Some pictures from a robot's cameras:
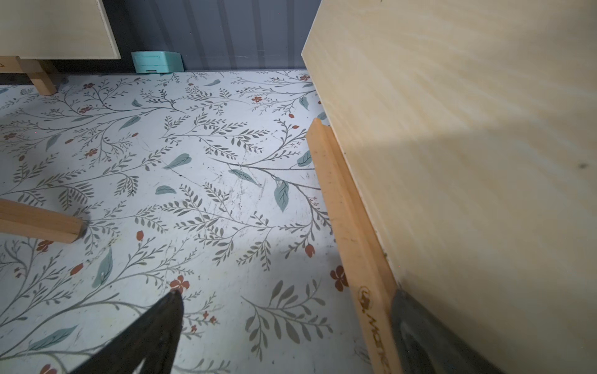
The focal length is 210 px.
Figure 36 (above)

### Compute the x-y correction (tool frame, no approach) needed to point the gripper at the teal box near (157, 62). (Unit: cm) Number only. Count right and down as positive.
[-22.6, -10.1]

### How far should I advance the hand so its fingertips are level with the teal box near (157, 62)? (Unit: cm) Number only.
33.8

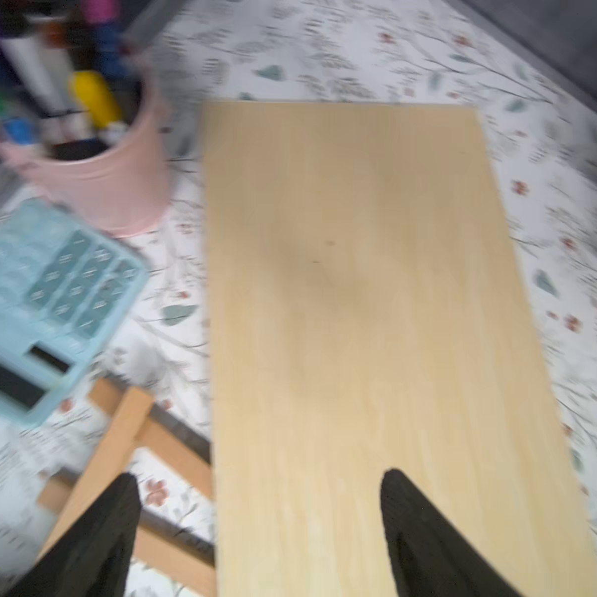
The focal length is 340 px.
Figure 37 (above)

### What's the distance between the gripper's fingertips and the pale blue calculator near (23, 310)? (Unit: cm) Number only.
24.5

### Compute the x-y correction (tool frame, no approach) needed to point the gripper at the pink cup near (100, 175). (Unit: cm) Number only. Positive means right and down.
[-9.6, -5.8]

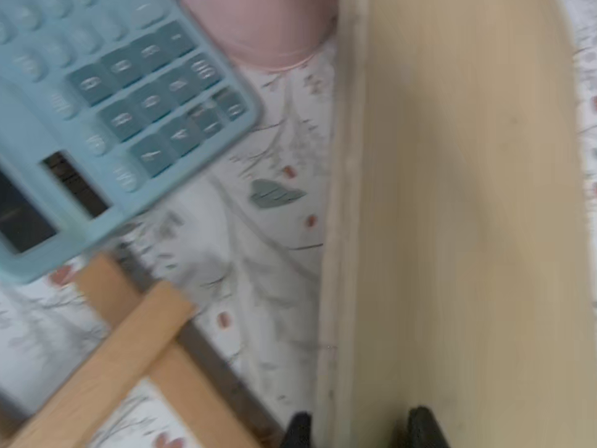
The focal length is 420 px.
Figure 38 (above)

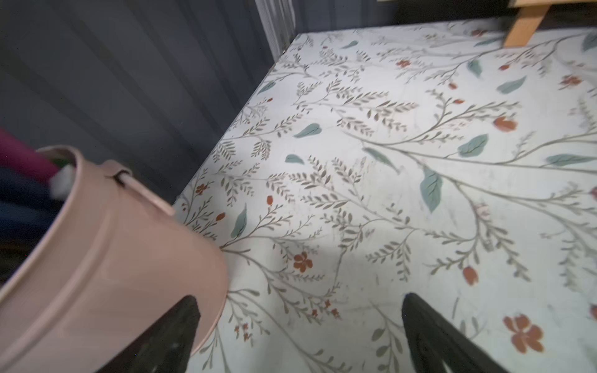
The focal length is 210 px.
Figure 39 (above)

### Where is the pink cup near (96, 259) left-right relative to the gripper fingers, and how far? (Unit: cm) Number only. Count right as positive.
-7.8

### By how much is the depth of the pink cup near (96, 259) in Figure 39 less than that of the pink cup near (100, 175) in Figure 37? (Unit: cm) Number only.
12.4

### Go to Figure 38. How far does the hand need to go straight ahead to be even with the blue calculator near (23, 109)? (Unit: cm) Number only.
12.4

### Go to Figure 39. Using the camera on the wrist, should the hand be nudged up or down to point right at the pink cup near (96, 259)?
up

